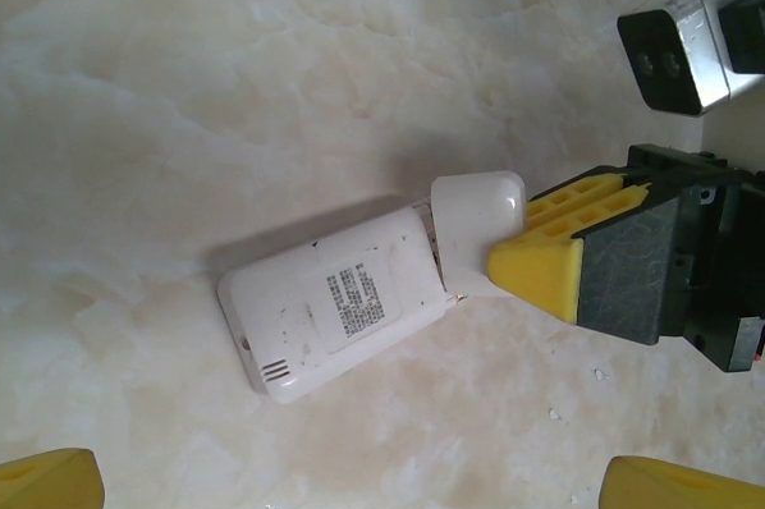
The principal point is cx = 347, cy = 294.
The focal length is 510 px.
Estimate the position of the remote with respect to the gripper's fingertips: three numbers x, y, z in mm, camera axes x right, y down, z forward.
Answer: (-7, -30, 103)
